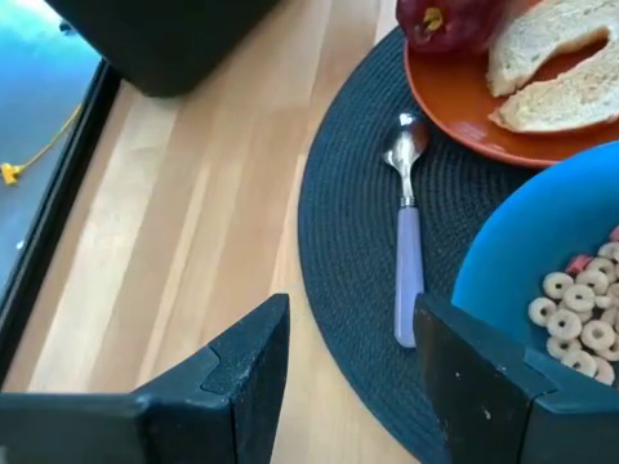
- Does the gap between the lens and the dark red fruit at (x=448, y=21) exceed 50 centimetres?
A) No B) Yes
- A
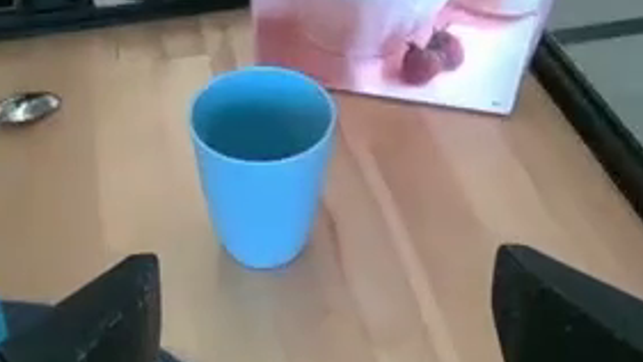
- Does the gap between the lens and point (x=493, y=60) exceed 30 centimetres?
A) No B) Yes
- B
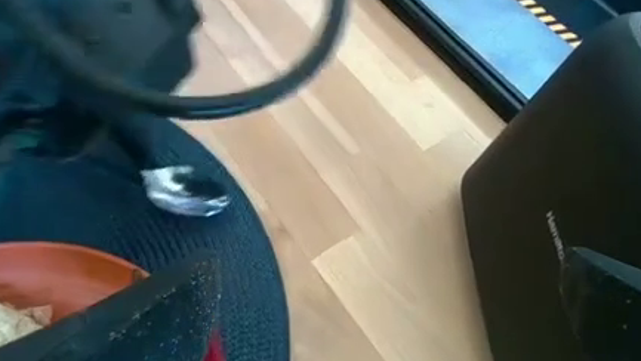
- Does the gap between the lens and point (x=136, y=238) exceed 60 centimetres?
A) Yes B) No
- B
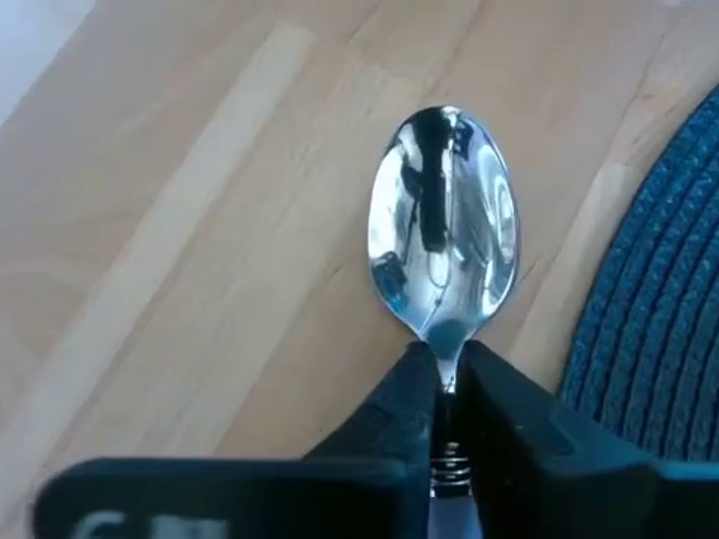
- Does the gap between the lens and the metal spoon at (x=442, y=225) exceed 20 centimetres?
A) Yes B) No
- B
